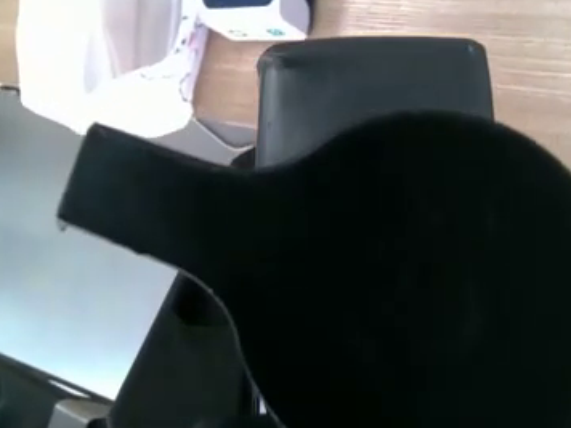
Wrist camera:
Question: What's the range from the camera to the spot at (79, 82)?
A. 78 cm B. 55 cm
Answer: B

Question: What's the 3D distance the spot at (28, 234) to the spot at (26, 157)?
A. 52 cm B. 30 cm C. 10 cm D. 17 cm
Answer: B

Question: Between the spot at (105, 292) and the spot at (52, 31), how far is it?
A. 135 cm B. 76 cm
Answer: A

